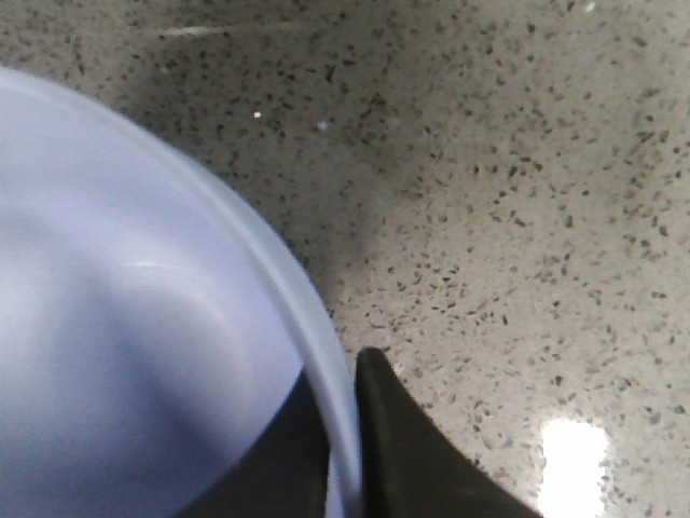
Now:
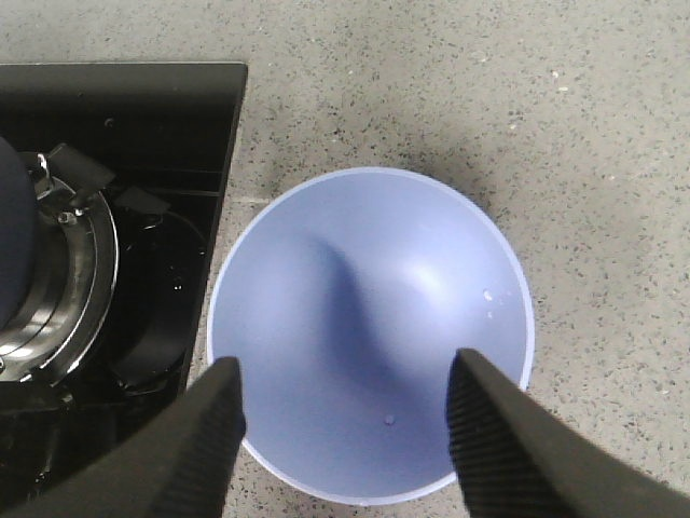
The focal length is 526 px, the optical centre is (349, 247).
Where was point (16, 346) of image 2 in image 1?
out of view
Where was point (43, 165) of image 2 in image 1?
out of view
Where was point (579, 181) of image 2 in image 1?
[521, 23]
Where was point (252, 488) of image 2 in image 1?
out of view
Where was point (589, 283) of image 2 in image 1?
[536, 238]
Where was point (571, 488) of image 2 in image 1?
on the gripper
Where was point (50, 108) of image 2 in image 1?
out of view
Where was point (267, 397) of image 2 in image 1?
out of view
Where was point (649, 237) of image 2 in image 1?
[657, 137]
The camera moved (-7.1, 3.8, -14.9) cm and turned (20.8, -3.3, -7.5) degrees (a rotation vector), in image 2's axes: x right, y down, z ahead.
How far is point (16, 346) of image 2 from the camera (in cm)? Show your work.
In image 1: out of view, so can't triangulate
Depth by eye ≈ 32.7 cm
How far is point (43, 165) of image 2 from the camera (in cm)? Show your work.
In image 1: out of view, so can't triangulate
Depth by eye ≈ 31.1 cm
